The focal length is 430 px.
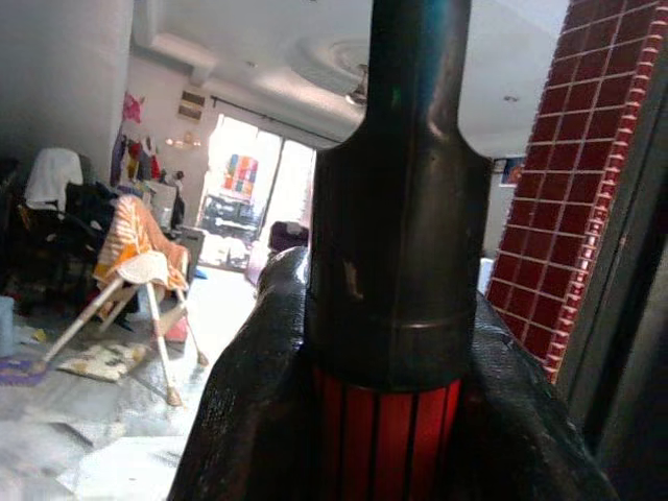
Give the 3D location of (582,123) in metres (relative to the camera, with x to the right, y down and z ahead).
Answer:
(0.405, -0.206, 0.690)

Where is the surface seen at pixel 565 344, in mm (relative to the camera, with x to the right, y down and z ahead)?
(346, 144, 636)

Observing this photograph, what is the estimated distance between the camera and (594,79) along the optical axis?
0.691 metres

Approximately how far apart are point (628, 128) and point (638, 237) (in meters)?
0.167

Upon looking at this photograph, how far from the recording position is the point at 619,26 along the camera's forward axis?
0.672 m

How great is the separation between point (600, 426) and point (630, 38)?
2.000 ft

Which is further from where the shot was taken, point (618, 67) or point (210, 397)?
point (618, 67)

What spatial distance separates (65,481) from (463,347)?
5.429ft

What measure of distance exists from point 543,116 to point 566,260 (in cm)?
27.6

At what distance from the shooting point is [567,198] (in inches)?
26.84

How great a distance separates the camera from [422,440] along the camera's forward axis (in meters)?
0.058

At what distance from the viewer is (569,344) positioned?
64.7 cm

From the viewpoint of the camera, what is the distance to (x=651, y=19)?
0.633 metres

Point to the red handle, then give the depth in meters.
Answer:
[387, 437], 0.058 meters

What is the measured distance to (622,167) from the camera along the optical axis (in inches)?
25.69

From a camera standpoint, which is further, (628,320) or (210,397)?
(628,320)

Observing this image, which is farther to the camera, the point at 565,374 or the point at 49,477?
the point at 49,477

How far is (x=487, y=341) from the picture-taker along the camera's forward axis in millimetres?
63
